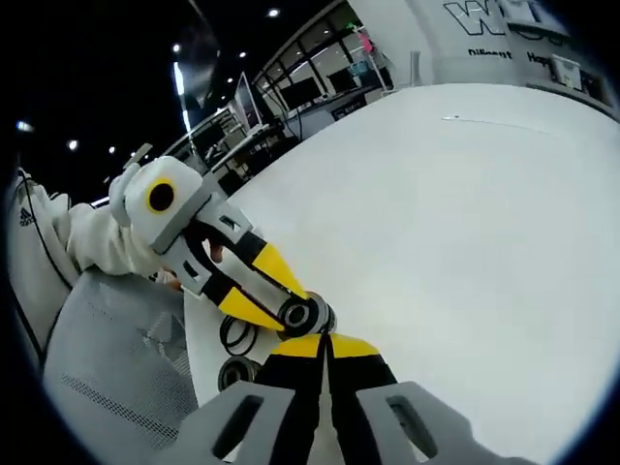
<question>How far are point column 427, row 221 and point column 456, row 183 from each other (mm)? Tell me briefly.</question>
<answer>roughly 66mm</answer>
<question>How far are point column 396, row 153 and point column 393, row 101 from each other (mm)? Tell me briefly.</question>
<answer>roughly 539mm</answer>
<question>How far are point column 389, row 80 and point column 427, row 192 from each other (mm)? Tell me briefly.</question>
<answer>roughly 2573mm</answer>
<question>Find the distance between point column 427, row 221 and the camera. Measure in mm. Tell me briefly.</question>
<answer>Point column 427, row 221 sits about 162mm away.</answer>
